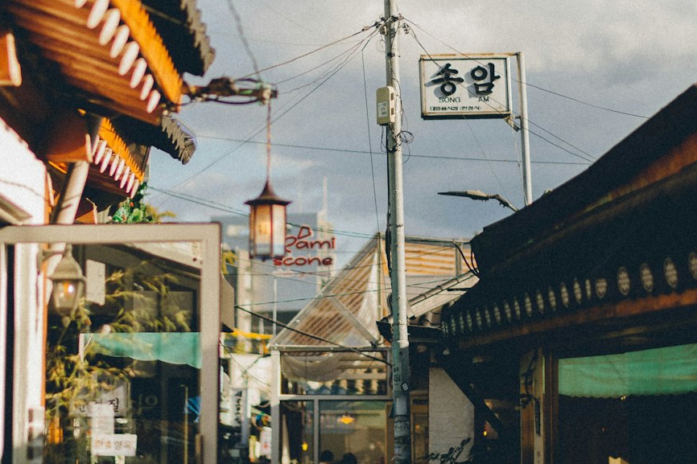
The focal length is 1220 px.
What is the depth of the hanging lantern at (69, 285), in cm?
619.1
